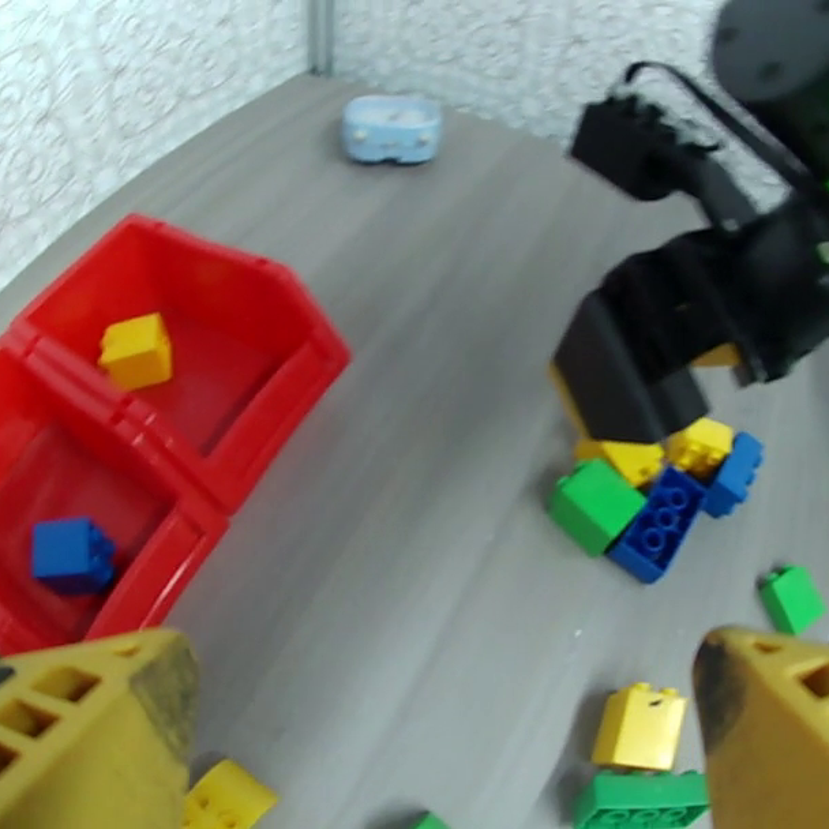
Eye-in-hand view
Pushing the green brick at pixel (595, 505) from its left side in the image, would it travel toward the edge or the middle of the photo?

The edge

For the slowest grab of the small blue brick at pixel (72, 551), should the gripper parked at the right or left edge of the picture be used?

Right

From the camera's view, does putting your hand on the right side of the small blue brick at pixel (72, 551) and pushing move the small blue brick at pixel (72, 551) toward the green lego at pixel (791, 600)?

No

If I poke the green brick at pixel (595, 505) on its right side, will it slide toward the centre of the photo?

Yes

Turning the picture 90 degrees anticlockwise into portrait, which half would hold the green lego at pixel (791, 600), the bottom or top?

Top

